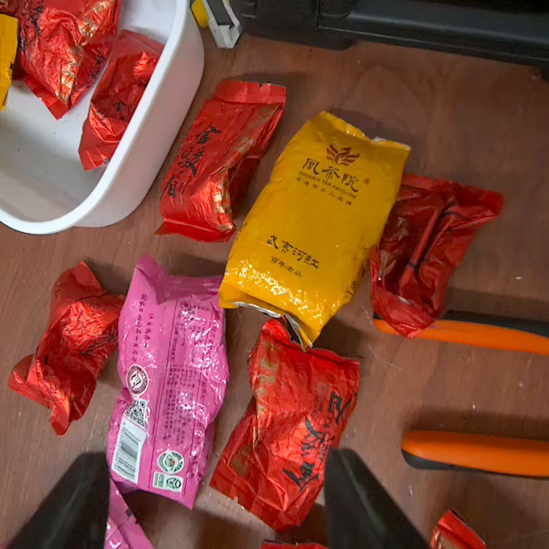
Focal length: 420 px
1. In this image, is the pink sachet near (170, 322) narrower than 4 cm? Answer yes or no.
No
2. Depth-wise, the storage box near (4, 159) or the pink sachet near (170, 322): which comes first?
The pink sachet
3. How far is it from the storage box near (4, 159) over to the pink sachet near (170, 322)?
Approximately 18.2 cm
